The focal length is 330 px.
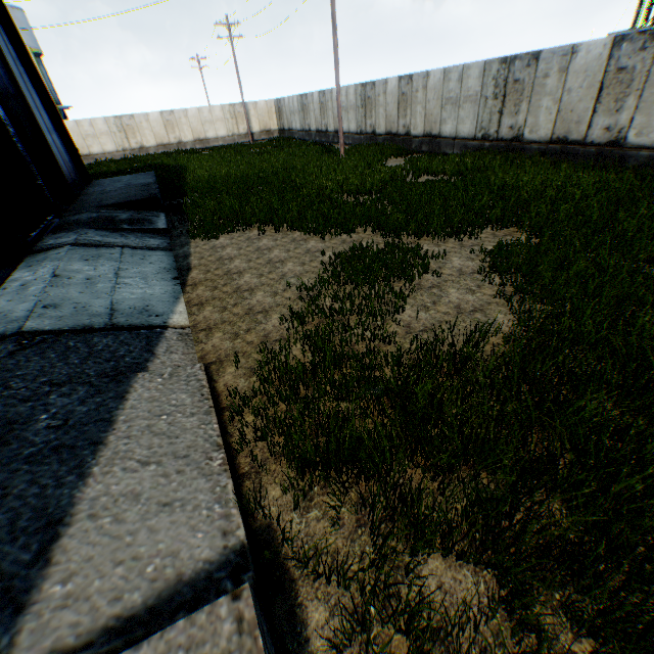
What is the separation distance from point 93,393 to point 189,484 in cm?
181

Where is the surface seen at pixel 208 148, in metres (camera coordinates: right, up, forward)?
(-12.11, 18.30, 33.56)

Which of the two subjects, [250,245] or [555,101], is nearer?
[250,245]

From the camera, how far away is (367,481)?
309 centimetres

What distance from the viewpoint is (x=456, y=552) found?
8.16 feet

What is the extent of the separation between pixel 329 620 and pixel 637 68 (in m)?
15.4

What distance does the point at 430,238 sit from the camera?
800 cm

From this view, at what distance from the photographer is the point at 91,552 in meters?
2.41

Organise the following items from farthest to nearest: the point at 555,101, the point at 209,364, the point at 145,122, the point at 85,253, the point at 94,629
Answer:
the point at 145,122, the point at 555,101, the point at 85,253, the point at 209,364, the point at 94,629

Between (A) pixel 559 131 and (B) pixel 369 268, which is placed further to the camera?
(A) pixel 559 131

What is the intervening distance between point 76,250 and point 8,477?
21.8ft

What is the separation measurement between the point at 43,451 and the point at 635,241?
31.7 feet

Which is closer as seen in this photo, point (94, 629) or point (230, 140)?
point (94, 629)

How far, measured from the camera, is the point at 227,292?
661cm

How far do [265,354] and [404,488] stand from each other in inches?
109

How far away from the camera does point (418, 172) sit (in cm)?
1349

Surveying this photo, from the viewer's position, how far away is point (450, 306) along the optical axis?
5.44 metres

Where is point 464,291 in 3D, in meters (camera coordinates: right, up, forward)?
(2.43, 0.62, 5.78)

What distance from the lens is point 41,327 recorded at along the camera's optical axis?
16.0 ft

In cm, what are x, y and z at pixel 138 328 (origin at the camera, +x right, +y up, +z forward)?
(-307, -2, 532)

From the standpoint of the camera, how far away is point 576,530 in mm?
2215

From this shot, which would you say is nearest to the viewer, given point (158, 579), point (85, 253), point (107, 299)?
point (158, 579)

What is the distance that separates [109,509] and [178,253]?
7.35 meters
